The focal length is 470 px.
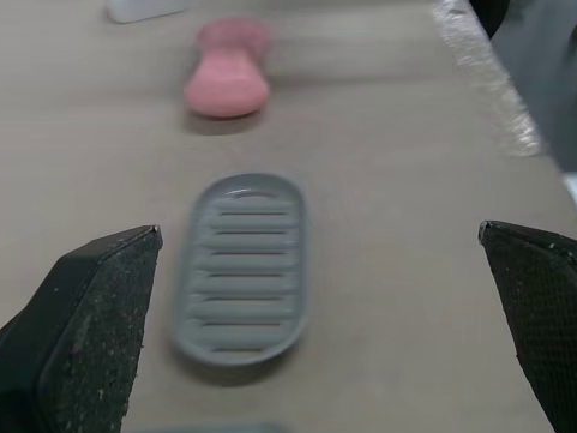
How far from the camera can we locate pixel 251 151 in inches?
10.26

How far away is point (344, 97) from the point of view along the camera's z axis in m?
0.288

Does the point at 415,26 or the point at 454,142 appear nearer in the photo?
the point at 454,142

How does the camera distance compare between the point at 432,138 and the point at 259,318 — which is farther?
the point at 432,138

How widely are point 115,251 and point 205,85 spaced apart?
0.209m

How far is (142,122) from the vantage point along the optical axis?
28.6 centimetres

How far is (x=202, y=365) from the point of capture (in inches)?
7.09

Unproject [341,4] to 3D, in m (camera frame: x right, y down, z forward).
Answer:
(0.042, -0.169, 0.371)

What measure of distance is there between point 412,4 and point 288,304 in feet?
0.922

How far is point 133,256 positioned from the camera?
0.087 meters

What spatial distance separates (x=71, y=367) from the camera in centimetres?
6.2

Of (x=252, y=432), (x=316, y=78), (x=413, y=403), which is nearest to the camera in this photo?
(x=252, y=432)

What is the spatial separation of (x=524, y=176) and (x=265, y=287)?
144 millimetres

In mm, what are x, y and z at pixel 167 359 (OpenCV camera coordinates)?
(-46, 55, 182)

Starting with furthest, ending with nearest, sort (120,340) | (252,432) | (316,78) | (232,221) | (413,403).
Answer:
(316,78) → (232,221) → (413,403) → (252,432) → (120,340)

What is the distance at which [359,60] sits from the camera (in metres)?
0.315

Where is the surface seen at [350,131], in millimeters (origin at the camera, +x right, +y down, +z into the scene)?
(35, -48, 267)

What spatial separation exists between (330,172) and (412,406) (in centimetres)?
12.3

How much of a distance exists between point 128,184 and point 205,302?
0.090 meters

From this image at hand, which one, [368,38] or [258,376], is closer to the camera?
[258,376]

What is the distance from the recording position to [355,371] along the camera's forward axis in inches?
6.89

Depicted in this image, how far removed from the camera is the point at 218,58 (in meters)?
0.286

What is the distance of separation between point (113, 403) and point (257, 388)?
4.15 inches
